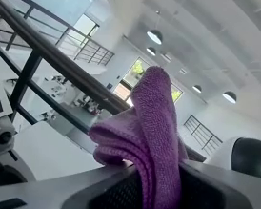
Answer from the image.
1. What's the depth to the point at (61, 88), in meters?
5.88 metres.
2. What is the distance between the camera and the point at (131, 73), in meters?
7.93 metres.
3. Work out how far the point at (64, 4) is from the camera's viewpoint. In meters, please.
4.98 metres.
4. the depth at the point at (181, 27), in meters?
5.10 metres.
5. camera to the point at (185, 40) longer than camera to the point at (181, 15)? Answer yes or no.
Yes.
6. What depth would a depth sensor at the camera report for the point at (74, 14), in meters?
5.21 metres.
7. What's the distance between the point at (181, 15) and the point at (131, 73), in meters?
4.21 metres.
